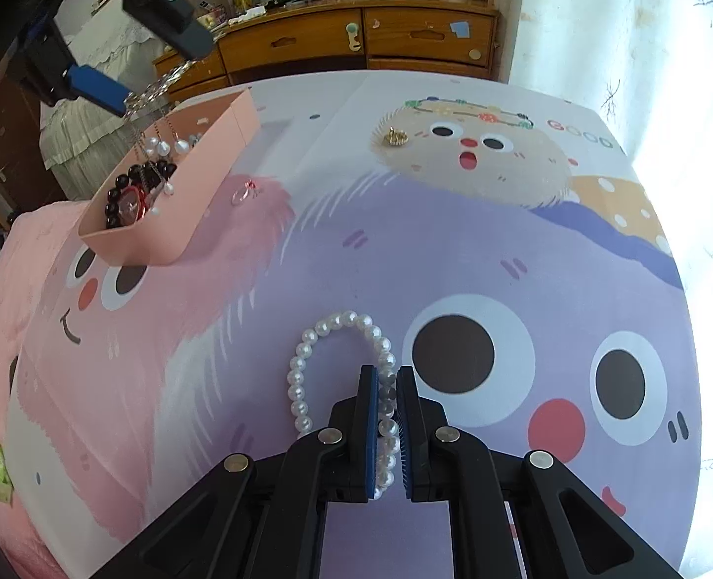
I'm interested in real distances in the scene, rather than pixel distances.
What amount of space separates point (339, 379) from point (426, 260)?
81 millimetres

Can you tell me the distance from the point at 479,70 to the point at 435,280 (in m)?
0.81

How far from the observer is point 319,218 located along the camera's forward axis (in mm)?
196

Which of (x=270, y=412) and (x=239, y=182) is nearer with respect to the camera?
(x=270, y=412)

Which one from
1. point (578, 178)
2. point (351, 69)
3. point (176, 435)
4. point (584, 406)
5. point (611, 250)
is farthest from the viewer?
point (351, 69)

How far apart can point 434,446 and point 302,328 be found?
0.10 meters

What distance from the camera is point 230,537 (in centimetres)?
4.1

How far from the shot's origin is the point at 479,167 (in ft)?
0.68

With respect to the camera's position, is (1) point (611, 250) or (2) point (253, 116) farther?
(2) point (253, 116)

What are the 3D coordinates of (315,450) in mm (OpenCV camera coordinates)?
(-11, 39, 67)

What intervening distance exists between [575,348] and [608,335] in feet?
0.09

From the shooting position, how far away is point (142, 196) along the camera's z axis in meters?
0.22

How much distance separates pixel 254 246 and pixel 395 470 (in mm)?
157

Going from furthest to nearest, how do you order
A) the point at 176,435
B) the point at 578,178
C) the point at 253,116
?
1. the point at 253,116
2. the point at 578,178
3. the point at 176,435

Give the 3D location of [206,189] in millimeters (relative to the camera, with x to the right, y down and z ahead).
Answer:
(-124, -82, 218)

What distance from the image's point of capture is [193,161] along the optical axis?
19.6 cm

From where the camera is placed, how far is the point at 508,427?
118 mm

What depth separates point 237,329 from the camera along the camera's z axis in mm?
163

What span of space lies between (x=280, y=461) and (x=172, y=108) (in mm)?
1425

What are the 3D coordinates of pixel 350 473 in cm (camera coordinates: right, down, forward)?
(-0.2, 4.4, 6.3)

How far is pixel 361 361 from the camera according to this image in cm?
14.4

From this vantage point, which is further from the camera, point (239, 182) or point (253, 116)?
point (253, 116)

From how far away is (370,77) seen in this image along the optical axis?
322mm
